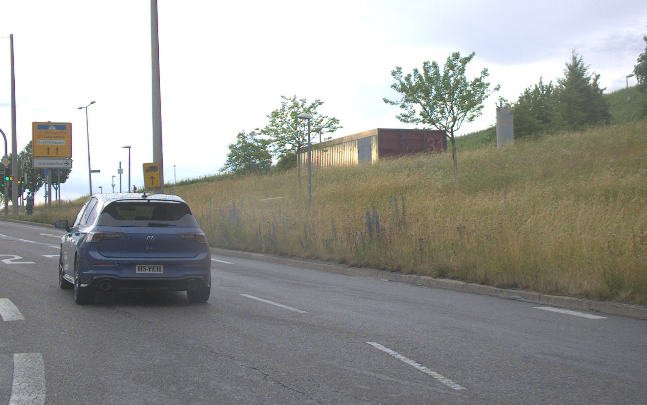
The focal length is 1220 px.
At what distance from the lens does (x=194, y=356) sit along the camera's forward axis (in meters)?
10.9

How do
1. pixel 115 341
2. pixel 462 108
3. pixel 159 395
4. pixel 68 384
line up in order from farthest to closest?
pixel 462 108 → pixel 115 341 → pixel 68 384 → pixel 159 395

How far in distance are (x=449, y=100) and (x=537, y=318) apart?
29.9 metres

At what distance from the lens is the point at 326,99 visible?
55236 millimetres

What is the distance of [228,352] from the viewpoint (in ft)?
37.2

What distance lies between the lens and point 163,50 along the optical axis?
4504 cm

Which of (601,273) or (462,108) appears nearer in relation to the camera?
(601,273)

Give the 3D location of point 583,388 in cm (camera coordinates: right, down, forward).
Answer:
(200, 142, 942)

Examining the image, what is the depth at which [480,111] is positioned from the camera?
43249 mm

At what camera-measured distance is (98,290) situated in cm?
1494

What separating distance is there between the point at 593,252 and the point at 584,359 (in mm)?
8414

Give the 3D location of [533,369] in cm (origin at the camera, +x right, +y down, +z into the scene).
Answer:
(178, 140, 1039)

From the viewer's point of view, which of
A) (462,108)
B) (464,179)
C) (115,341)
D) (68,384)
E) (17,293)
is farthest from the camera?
(464,179)

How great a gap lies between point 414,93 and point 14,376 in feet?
112

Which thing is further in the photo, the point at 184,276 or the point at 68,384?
the point at 184,276

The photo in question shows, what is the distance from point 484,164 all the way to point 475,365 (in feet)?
129

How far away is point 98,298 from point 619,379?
24.1 ft

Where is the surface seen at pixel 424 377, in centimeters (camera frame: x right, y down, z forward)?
(79, 136, 961)

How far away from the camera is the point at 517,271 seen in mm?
18789

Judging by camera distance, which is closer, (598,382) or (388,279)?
(598,382)

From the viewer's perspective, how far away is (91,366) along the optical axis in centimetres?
1044

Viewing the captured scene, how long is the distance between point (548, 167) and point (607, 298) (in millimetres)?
29060

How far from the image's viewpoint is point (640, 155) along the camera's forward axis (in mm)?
44149
